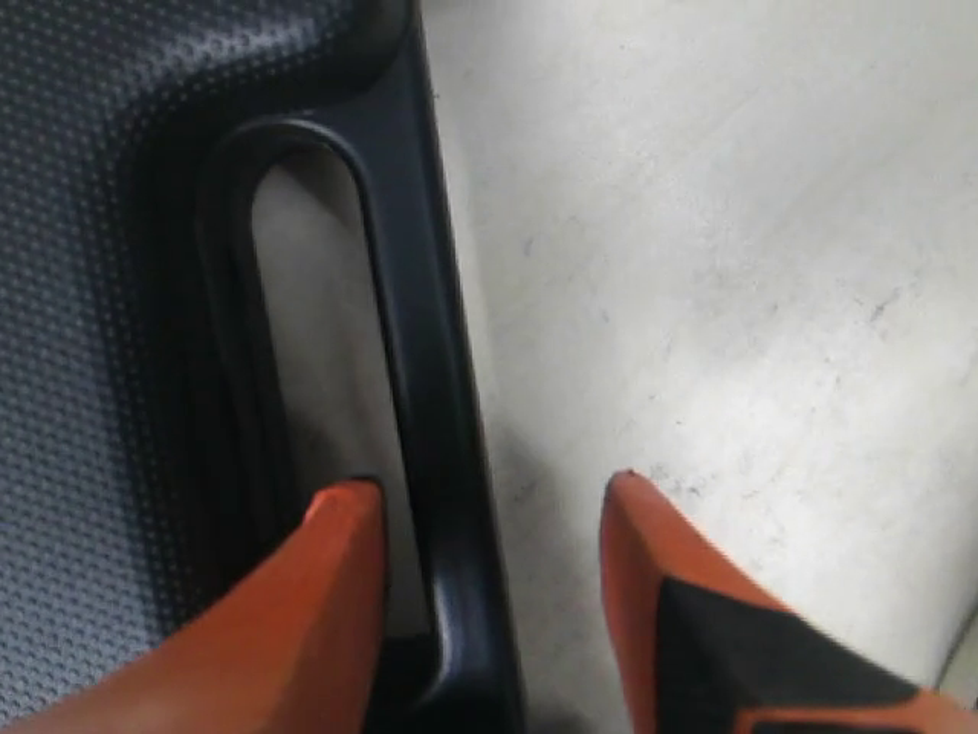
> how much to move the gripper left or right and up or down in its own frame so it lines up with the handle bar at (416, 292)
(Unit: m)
0.013 meters to the left, 0.037 meters up
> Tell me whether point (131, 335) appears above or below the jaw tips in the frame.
above
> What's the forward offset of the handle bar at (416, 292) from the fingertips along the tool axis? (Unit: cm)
1.0 centimeters
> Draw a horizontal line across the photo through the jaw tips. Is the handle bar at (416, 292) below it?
no
